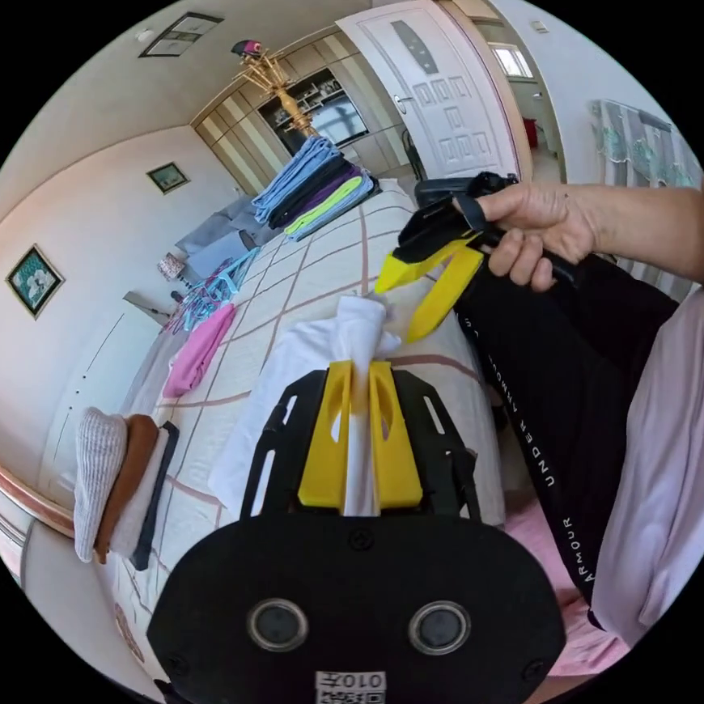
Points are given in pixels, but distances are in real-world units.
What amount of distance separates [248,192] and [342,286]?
4.182 meters

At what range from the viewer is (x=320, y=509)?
58 mm

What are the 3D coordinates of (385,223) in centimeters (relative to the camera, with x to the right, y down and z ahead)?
(8.4, -32.3, 51.7)

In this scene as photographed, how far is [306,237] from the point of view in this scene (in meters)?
0.781

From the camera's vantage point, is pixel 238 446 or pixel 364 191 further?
pixel 364 191

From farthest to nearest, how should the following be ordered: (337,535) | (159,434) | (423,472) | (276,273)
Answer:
(276,273)
(159,434)
(423,472)
(337,535)

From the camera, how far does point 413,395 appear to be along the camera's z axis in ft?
0.317

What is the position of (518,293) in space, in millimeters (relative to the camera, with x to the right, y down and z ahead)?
(224, -82, 252)

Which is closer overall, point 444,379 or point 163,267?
point 444,379

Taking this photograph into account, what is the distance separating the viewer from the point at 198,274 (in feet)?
6.632

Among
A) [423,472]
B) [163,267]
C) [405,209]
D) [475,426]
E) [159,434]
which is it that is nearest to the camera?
[423,472]

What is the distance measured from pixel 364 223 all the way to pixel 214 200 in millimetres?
3373

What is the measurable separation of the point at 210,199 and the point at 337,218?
3.120 metres

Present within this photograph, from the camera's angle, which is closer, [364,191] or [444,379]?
[444,379]

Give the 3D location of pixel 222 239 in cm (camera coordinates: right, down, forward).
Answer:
(-116.0, -102.8, 172.1)

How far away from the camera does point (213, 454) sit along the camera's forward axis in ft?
1.034

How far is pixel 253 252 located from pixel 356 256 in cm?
85.8

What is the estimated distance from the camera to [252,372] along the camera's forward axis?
39.0cm

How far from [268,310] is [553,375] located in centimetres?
55.1

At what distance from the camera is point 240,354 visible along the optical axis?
0.462m

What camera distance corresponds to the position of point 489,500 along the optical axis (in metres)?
0.165

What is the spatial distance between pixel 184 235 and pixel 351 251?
9.231ft

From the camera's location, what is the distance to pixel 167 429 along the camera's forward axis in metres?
0.398
